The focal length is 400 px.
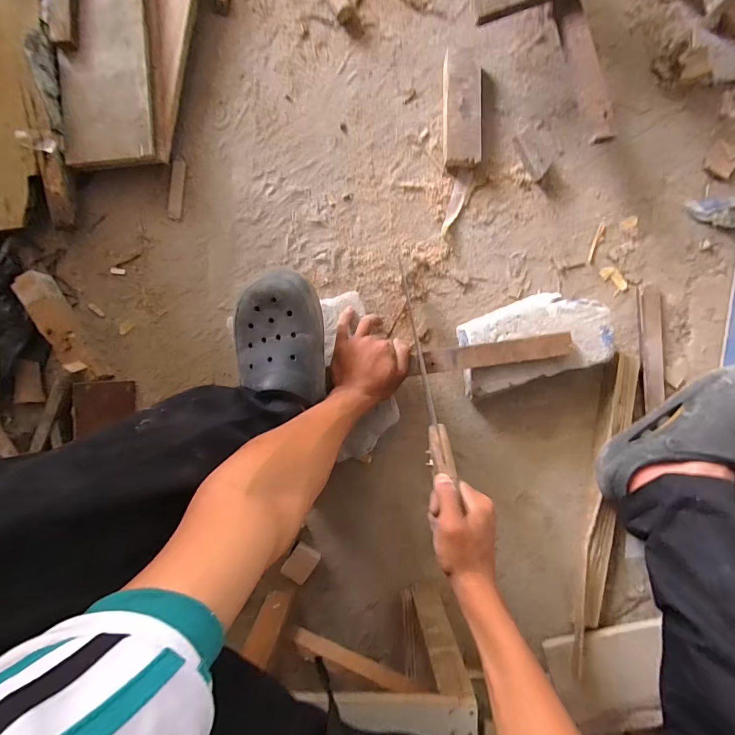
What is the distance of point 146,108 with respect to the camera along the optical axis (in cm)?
60.2

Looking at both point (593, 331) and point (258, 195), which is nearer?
point (593, 331)

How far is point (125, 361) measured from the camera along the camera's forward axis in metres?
0.66

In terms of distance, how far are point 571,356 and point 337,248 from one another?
389mm

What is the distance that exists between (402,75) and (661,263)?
19.86 inches

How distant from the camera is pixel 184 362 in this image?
0.66 m

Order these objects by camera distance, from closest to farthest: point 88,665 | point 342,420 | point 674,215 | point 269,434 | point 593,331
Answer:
point 88,665
point 269,434
point 342,420
point 593,331
point 674,215

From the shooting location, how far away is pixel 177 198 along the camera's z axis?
0.65m

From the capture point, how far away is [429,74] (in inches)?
24.67

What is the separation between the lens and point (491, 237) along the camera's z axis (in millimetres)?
633

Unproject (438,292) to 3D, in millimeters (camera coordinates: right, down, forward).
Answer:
(115, -120, 638)

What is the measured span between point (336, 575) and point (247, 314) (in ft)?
1.50

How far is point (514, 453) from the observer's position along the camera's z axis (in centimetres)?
65.8

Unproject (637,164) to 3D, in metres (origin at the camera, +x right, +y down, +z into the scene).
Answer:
(0.423, -0.318, 0.623)

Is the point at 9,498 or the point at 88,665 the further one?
the point at 9,498

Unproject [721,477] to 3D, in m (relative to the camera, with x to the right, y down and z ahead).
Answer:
(0.453, 0.141, 0.508)

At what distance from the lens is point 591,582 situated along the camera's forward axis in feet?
2.00

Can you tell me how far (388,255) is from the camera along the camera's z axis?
0.64 meters

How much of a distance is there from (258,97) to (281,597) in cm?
80.6

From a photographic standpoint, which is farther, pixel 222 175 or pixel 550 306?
pixel 222 175

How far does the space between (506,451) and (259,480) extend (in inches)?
18.87

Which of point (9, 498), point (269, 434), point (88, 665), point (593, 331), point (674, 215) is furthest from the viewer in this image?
point (674, 215)

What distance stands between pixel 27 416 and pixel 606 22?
111.5cm
